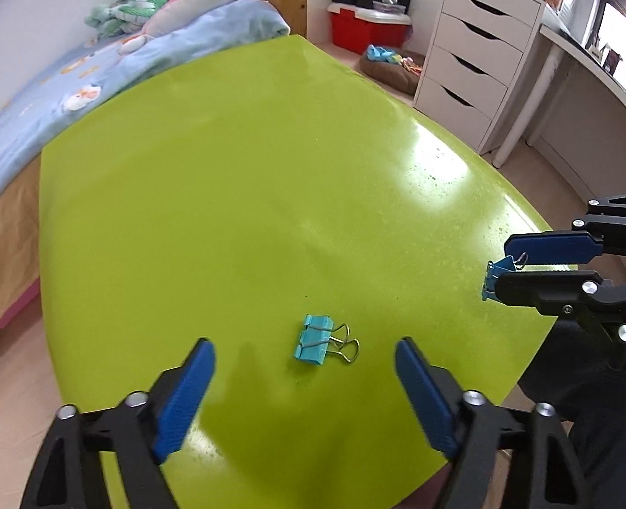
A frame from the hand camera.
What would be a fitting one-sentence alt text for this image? A gripper's two fingers reach over a shiny green table in a bedroom, while another gripper comes in from the right.
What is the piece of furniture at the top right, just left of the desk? A white drawer unit
Tell me the distance from the viewpoint to the green table @ (x=236, y=203). The z-distance from the camera to the green table @ (x=236, y=203) is 0.191 metres.
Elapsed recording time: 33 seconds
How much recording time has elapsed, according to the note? The elapsed recording time is 33 seconds.
Need depth of point (x=269, y=140) from the camera. The distance between the lens and point (x=269, y=140) is 0.230 metres.
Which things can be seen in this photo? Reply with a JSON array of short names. ["green table", "binder clips", "robot grippers", "bed with blue bedding", "white drawer unit", "white desk", "red box with a white lid", "brown cushion"]
